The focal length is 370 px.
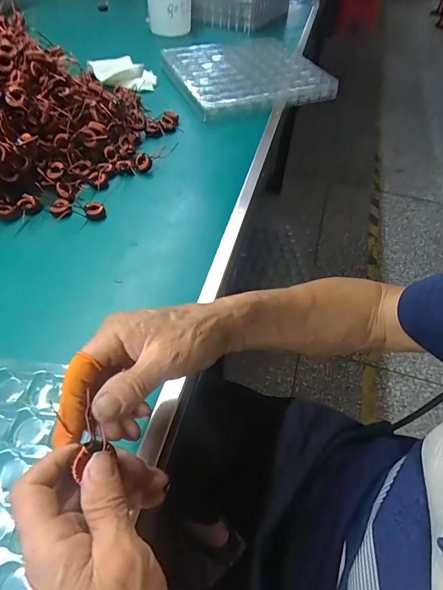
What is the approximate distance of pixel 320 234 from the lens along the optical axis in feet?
5.17

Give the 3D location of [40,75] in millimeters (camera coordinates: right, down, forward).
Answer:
(-246, -299, 500)

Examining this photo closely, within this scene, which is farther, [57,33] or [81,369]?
[57,33]

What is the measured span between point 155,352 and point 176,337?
0.062ft

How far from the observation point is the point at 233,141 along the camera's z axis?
0.66 m

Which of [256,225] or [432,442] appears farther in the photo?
[256,225]

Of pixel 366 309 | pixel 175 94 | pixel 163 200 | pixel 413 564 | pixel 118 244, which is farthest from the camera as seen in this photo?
pixel 175 94

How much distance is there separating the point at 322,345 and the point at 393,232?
1.44 metres

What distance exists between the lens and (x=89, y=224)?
0.48 metres

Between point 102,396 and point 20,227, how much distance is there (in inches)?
14.12

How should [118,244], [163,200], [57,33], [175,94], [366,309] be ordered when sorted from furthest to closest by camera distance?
[57,33], [175,94], [163,200], [118,244], [366,309]

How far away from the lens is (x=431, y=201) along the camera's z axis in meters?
1.75

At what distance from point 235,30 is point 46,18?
0.56 m

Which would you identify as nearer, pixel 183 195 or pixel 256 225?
pixel 183 195

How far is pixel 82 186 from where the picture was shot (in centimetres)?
51.7

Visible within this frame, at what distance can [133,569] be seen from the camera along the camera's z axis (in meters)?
0.18

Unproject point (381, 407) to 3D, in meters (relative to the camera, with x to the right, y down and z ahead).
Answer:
(0.474, 0.334, 1.086)

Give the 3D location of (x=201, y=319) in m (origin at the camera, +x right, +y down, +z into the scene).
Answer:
(-0.014, 0.018, 0.269)

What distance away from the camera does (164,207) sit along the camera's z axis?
0.51 metres

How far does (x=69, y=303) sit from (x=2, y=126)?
23.6 centimetres

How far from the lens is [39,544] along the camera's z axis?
0.605 feet

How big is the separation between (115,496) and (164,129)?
580mm

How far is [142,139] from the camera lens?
0.62 m
